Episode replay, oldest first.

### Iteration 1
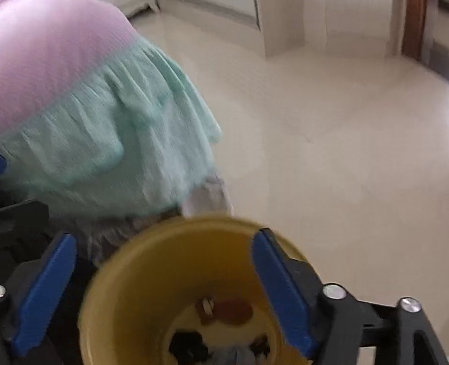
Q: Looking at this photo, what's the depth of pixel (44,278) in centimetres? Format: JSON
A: {"answer_cm": 7.8}
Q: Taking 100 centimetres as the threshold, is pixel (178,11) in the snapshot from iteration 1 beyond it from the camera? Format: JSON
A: {"answer": true}

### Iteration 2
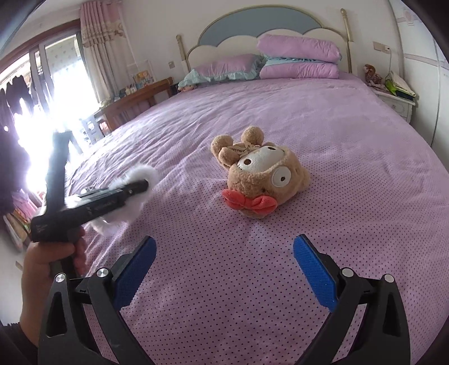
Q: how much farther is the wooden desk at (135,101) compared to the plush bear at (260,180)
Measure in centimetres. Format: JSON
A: {"answer_cm": 145.0}
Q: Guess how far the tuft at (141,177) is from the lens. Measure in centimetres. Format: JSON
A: {"answer_cm": 23.5}
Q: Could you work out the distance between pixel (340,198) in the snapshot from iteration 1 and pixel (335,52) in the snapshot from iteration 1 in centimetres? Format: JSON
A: {"answer_cm": 72.3}
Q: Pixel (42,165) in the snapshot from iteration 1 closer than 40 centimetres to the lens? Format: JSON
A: {"answer": true}
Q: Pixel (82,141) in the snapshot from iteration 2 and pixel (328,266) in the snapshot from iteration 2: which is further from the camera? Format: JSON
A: {"answer": "pixel (82,141) in the snapshot from iteration 2"}
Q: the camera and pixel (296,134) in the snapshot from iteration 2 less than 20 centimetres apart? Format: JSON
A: {"answer": false}
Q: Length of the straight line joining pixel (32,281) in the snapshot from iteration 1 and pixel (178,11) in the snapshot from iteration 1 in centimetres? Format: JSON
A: {"answer_cm": 181.7}
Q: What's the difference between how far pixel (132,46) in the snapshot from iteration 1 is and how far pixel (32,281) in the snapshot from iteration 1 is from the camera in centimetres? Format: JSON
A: {"answer_cm": 21.7}
